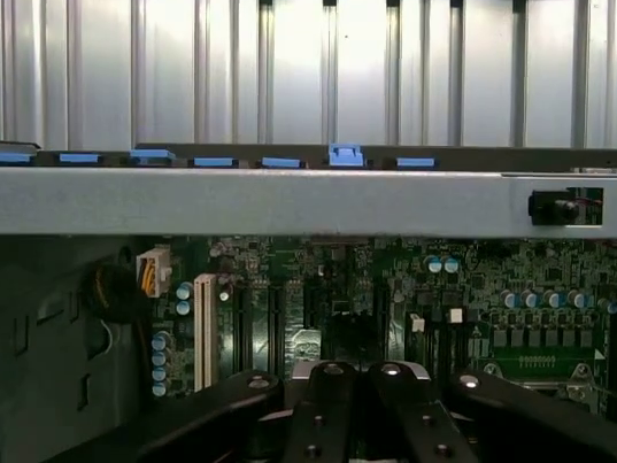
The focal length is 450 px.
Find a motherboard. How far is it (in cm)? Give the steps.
Position in the image: (516, 310)
Edge pixels: (153, 313), (607, 326)
Size in pixels = sqrt((607 - 153)^2 + (326 - 313)^2) = 454 px
Actual size: about 27.2 cm
Distance from the camera = focal length * actual size / size in pixels = 450 * 27.2 / 454 = 27.0 cm
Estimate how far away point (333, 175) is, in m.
0.12
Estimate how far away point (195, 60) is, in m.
0.28
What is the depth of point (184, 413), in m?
0.09
